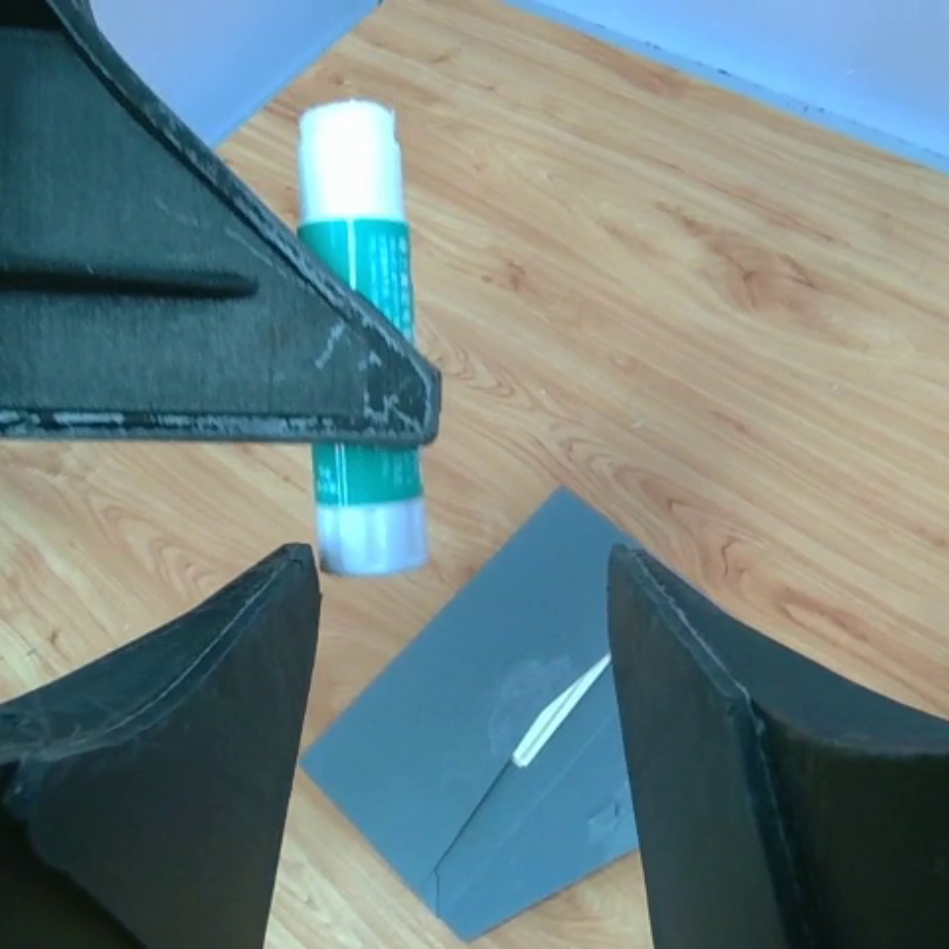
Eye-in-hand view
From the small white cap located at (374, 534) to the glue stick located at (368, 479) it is 0.009 meters.
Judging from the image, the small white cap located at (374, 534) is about 0.018 meters long.
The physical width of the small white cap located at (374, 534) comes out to 0.012 meters.
